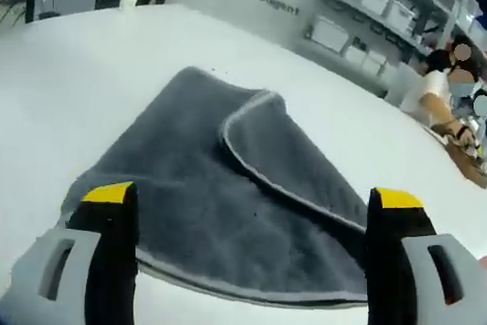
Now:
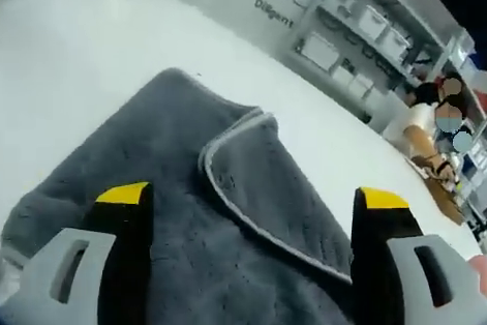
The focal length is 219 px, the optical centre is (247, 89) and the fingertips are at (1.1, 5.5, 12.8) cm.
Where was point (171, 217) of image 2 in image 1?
[197, 180]
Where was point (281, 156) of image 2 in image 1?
[288, 126]
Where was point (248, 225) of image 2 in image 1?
[264, 181]
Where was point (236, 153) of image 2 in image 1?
[248, 126]
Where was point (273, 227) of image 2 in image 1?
[286, 182]
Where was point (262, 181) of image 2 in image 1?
[273, 147]
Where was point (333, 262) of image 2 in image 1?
[340, 210]
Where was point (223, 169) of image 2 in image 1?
[239, 138]
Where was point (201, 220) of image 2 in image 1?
[223, 180]
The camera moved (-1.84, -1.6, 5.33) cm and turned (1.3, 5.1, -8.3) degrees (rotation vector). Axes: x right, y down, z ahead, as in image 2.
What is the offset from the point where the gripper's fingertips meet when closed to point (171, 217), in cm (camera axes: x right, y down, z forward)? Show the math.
Same point in image 1: (197, 180)
Lens distortion: too large to triangulate
Depth ≈ 15.0 cm
Right of the camera ≈ -6.3 cm
Down from the camera ≈ 10.6 cm
From the fingertips = (right, down, depth) - fingertips = (-6.3, 10.6, 15.0) - (1.1, 5.5, 12.8) = (-7.4, 5.1, 2.2) cm
Between the fingers? no
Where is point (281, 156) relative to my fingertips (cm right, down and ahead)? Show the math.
Same point in image 1: (288, 126)
Lens distortion: too large to triangulate
Depth ≈ 25.4 cm
Right of the camera ≈ 4.2 cm
Down from the camera ≈ 8.1 cm
From the fingertips = (right, down, depth) - fingertips = (4.2, 8.1, 25.4) - (1.1, 5.5, 12.8) = (3.1, 2.6, 12.6) cm
Between the fingers? no
